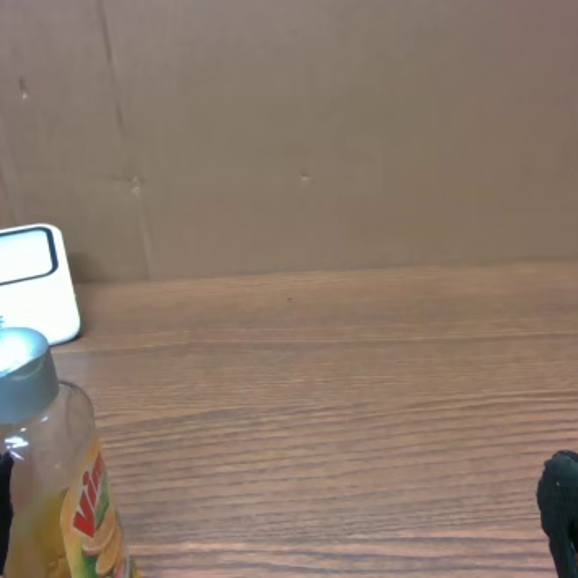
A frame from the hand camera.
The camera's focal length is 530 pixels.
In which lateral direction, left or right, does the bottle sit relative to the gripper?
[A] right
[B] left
[B] left
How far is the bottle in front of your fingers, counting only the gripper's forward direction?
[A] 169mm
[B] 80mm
[B] 80mm
